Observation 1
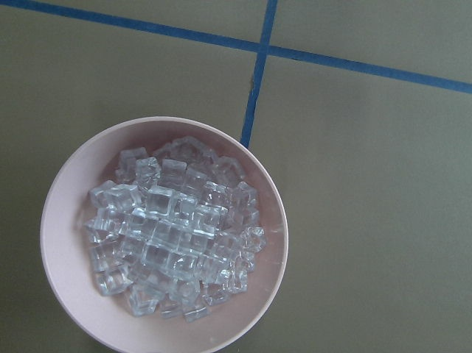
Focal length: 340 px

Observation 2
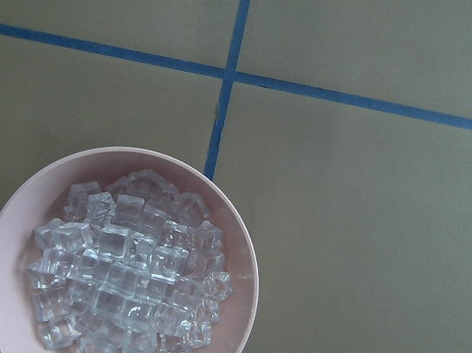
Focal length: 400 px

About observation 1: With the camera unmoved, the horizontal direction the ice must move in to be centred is right.
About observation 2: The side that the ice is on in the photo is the left.
